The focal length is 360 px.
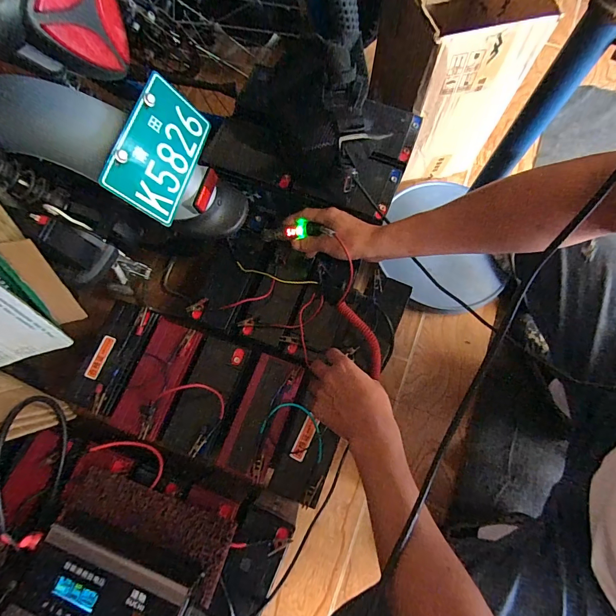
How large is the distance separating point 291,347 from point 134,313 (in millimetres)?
268

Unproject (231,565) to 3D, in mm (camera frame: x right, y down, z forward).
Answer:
(-103, 346, 489)

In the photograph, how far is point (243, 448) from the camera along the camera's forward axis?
0.533 metres

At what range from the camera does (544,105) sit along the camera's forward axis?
1.456ft

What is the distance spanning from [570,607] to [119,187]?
0.636 meters

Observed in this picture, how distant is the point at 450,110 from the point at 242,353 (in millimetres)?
559

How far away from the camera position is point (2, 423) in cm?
43.7

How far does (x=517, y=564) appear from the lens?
15.71 inches

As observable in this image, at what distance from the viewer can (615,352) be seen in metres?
0.419

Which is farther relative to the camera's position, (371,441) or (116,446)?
(116,446)

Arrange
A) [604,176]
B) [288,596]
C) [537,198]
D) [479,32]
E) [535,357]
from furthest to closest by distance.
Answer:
1. [535,357]
2. [288,596]
3. [479,32]
4. [537,198]
5. [604,176]

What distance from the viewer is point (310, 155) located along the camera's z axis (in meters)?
0.527

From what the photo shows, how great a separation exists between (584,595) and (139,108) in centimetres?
71.0

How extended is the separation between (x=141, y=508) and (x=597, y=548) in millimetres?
549

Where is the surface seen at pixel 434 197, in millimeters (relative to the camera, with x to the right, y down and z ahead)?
(288, -251, 825)

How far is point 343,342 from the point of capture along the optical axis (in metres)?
0.600

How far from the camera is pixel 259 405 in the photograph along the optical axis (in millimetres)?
555

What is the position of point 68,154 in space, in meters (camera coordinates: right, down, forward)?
(-0.293, -0.188, 0.443)

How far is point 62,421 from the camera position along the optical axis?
0.524 m

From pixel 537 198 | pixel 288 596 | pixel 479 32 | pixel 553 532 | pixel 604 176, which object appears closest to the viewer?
pixel 604 176

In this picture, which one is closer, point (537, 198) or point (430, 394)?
point (537, 198)

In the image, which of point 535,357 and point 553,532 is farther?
point 535,357

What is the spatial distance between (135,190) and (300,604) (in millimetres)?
701
